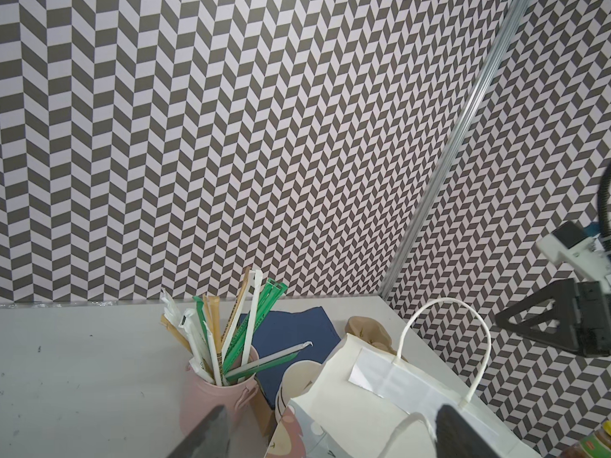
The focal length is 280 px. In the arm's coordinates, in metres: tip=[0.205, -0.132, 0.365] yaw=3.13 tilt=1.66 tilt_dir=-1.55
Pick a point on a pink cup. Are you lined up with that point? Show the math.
Pink cup: at (202, 396)
Where the gripper would land if lowered straight down: below the picture
Error right in the picture: about -0.071 m
Error up in the picture: about 0.214 m
Picture right, in the arm's axes = (cos(yaw), sin(yaw)) = (cos(3.13), sin(3.13)) = (-1.000, 0.012)
Picture up, in the arm's axes = (-sin(yaw), cos(yaw)) = (-0.012, -1.000)
Move = error right * picture right + error up * picture up = -0.071 * (-1.000, 0.012) + 0.214 * (-0.012, -1.000) = (0.068, -0.215) m
Goal = tip + move = (0.205, -0.132) + (0.068, -0.215) = (0.273, -0.347) m
Distance to move = sqrt(0.068^2 + (-0.215)^2) = 0.225 m
Lined up (within 0.02 m)? 0.225 >= 0.02, so no
